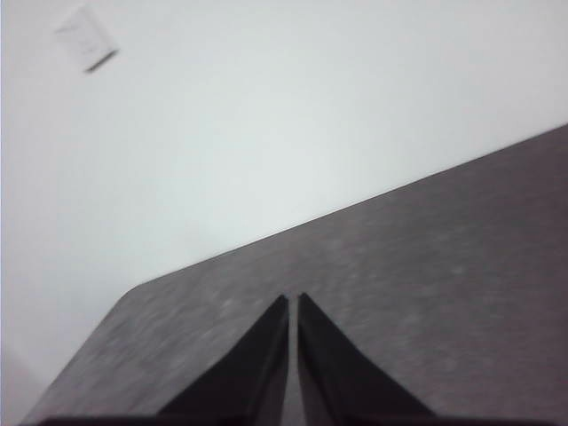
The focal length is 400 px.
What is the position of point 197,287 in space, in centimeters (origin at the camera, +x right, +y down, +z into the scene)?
(-20.3, 16.5, 86.7)

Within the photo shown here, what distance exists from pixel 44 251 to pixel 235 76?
0.704m

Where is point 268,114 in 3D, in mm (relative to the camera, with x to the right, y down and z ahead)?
(-43, -188, 767)

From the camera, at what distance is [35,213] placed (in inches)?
38.88

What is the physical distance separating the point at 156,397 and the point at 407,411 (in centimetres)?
64.0

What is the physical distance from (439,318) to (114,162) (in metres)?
0.740

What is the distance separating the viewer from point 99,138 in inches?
34.02

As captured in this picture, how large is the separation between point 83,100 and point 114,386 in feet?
1.853

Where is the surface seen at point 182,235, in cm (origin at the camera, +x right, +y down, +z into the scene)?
(-25.6, 5.6, 94.3)

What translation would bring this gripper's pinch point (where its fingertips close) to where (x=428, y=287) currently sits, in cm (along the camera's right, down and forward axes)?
(17.3, 6.7, 38.7)

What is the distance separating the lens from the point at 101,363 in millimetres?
799

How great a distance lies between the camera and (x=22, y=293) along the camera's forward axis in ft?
3.679

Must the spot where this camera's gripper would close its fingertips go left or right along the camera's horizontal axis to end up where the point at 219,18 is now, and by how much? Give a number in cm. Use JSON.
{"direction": "left", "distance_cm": 12.7}

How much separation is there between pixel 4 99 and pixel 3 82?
3.6 cm

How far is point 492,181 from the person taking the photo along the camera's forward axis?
0.634 meters

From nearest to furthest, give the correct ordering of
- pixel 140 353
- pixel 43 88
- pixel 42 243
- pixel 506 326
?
pixel 506 326 < pixel 140 353 < pixel 43 88 < pixel 42 243

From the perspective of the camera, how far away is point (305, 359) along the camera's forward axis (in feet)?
0.325

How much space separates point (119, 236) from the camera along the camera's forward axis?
97.8 cm

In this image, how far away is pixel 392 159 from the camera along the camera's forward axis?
2.485 ft

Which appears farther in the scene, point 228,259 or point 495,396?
point 228,259

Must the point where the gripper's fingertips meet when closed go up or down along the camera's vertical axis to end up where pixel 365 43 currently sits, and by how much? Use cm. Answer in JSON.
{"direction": "up", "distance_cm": 31.4}

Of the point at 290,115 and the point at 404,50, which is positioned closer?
the point at 404,50

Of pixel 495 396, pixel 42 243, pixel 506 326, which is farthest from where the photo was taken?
pixel 42 243

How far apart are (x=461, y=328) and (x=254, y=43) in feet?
1.869

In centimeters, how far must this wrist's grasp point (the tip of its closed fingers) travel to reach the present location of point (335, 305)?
46.9

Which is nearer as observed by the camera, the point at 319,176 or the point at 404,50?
the point at 404,50

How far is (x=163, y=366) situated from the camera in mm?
672
